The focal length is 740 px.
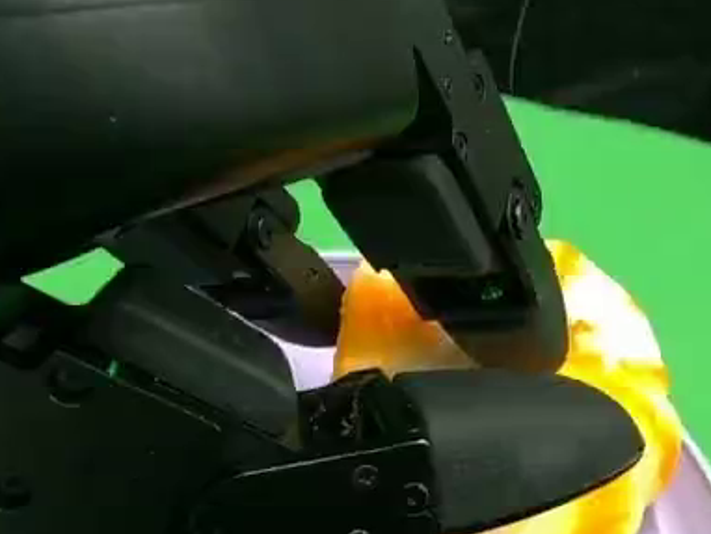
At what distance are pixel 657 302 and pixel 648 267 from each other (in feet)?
0.090

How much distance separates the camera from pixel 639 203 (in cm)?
38.5

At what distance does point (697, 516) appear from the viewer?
20.1cm

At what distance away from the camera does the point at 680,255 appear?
0.352 metres

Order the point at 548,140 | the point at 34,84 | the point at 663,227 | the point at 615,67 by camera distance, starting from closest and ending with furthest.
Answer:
the point at 34,84 < the point at 663,227 < the point at 548,140 < the point at 615,67

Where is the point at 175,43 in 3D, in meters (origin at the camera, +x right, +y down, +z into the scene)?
(-0.015, -0.019, 0.066)

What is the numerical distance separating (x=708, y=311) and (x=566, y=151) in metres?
0.137

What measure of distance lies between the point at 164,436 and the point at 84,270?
7.74 inches

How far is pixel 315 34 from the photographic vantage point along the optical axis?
7.9cm

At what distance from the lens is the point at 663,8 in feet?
2.404

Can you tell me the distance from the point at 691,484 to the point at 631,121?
66.4 centimetres

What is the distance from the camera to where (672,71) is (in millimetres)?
765

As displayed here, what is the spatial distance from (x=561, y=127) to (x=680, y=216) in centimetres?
9.6

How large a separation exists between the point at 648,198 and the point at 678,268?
0.206 ft

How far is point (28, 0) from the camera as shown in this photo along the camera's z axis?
0.195 ft

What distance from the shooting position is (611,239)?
0.350 m

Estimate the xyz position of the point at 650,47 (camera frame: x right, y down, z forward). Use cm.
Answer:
(30.7, -23.0, 75.5)

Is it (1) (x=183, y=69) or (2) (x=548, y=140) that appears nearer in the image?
(1) (x=183, y=69)

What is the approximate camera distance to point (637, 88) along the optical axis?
779 millimetres

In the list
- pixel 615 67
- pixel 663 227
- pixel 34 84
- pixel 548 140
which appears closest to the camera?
pixel 34 84

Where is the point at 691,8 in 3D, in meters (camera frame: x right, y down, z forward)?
(0.339, -0.263, 0.729)

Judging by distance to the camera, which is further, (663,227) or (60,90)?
(663,227)
